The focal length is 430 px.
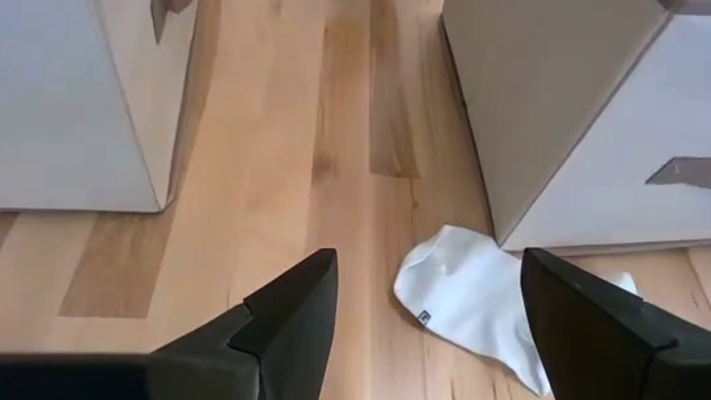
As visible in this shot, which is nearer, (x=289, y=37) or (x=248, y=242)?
(x=248, y=242)

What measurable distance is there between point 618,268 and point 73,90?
0.358 meters

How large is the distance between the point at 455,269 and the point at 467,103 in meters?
0.163

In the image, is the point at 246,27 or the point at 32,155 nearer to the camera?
the point at 32,155

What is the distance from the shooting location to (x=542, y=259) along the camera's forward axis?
0.303 ft

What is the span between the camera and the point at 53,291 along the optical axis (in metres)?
0.258

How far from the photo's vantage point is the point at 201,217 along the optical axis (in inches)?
11.56

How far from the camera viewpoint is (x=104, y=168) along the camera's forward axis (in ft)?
0.810

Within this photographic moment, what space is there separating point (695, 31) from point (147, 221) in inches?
12.02

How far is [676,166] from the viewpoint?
22.4 centimetres

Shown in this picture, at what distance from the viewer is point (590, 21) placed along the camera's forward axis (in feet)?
0.589

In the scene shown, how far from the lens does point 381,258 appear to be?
29.5 centimetres

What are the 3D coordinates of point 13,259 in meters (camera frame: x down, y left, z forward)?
(0.035, 0.200, 0.264)

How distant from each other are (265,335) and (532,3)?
24.2 cm

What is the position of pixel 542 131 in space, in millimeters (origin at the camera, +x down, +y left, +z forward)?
(-39, -106, 234)

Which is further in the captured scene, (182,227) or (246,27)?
(246,27)

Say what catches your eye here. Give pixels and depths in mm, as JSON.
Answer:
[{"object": "limp white garment", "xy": [479, 301], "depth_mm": 273}]

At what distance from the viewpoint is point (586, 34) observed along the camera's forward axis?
184mm
